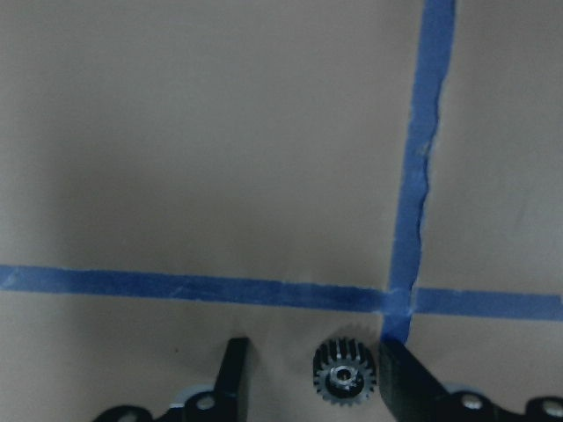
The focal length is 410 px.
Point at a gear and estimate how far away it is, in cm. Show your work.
Pixel: (343, 362)
Endpoints: (344, 338), (344, 403)
Apparent size = 403 - 338 = 65 px
Actual size ~ 2.2 cm
Depth = focal length * actual size / apparent size = 410 * 2.2 / 65 = 13.9 cm
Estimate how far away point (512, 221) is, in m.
0.135
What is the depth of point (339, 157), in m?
0.132
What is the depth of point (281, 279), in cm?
14.4
